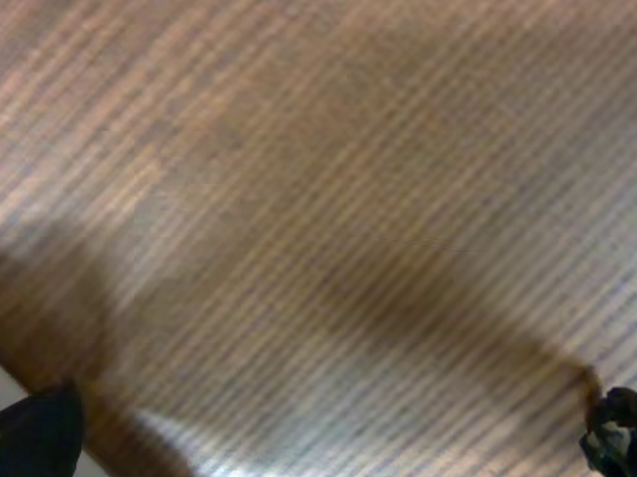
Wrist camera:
**Question:** Range to point 12,378? (in metres) Roughly is fine. Digits only.
**Answer:** 0.11

**Question:** If I'm looking through this camera, how far away is point 204,305? (in metres) Roughly is fine. Digits only.
**Answer:** 0.11

**Question:** How far away does point 470,209 sit from the point where this was shot? (in metres) Roughly is fine. Digits only.
**Answer:** 0.10

**Question:** Give me the depth of point 266,72. (in metres) Roughly is fine. Digits only.
**Answer:** 0.10

**Question:** Distance of point 73,108 from the lens? (in metres) Roughly is fine. Digits only.
**Answer:** 0.10

**Question:** Is point 385,355 in excess of 0.15 metres from the lens?
**Answer:** nope

**Question:** What depth would a depth sensor at the camera report for point 334,368? (in metres) Roughly is fine. Digits only.
**Answer:** 0.10

